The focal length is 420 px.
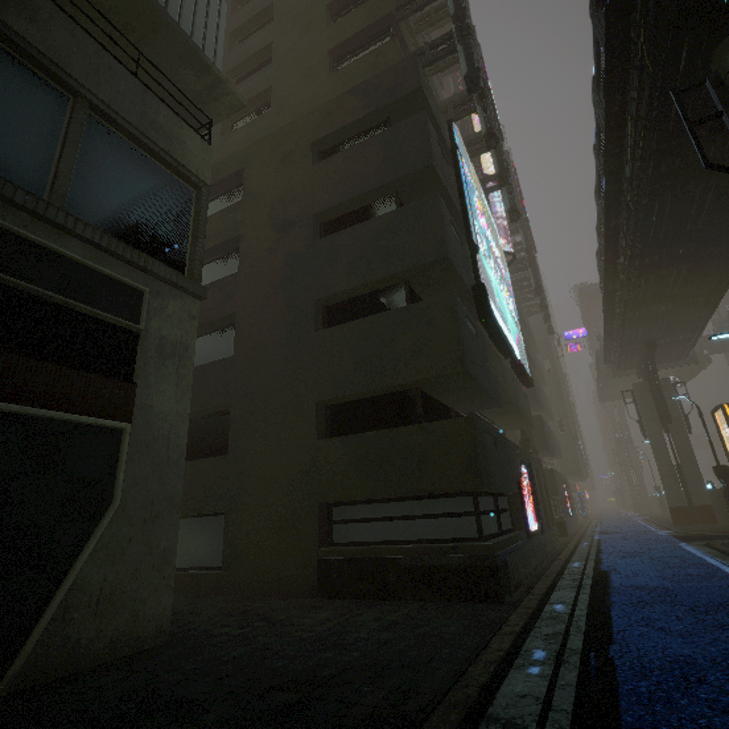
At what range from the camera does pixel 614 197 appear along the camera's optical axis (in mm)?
15055

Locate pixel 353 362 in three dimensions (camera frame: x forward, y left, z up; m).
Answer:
(10.86, 0.29, 0.07)

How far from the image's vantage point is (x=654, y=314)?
2321 centimetres

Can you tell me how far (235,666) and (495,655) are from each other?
3.19m

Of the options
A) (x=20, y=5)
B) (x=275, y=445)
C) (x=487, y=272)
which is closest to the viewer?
(x=20, y=5)

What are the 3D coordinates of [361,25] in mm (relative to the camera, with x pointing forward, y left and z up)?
(16835, 144, 13832)

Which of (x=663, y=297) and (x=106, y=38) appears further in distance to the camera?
(x=663, y=297)

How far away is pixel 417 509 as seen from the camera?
9.57 meters

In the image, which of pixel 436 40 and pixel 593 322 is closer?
pixel 436 40

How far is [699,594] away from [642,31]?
1169cm

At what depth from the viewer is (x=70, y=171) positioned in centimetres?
690

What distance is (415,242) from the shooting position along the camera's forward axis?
36.0 feet

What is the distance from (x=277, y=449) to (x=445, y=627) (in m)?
6.17

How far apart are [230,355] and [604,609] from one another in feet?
38.4

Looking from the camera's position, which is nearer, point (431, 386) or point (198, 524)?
point (431, 386)

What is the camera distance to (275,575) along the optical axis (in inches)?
404

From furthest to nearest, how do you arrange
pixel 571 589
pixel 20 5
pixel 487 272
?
pixel 487 272, pixel 571 589, pixel 20 5

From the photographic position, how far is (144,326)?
7447mm

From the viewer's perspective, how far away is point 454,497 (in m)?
9.17

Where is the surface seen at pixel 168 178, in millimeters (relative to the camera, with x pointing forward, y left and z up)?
(8937, 4199, 3979)

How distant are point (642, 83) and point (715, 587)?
11.6 m

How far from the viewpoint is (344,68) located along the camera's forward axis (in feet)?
54.4

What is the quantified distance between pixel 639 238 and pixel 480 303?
8.81m
